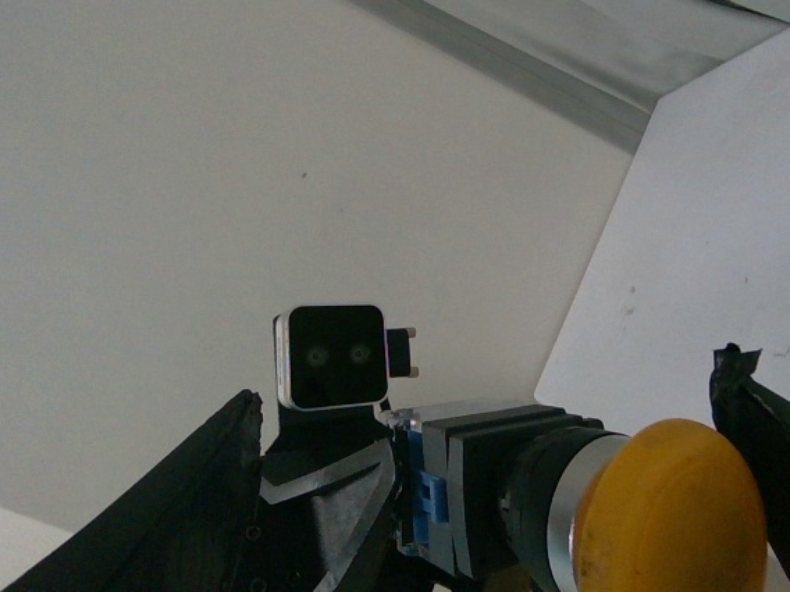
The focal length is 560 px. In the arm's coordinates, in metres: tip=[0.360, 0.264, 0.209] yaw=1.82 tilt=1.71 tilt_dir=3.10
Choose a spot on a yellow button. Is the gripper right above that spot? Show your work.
Yellow button: at (671, 519)
Going straight down, the gripper lands at: (568, 444)
Offset right in the picture: about 0.007 m
Offset up in the picture: about -0.028 m
Picture right, in the arm's axes = (cos(yaw), sin(yaw)) = (cos(1.82), sin(1.82)) = (-0.247, 0.969)
Picture up, in the arm's axes = (-sin(yaw), cos(yaw)) = (-0.969, -0.247)
Move = offset right * picture right + offset up * picture up = 0.007 * (-0.247, 0.969) + (-0.028) * (-0.969, -0.247) = (0.025, 0.014) m
Target = tip + move = (0.360, 0.264) + (0.025, 0.014) = (0.385, 0.278) m
Length of the move = sqrt(0.025^2 + 0.014^2) = 0.029 m
Lined up (within 0.02 m)? 0.029 >= 0.02, so no
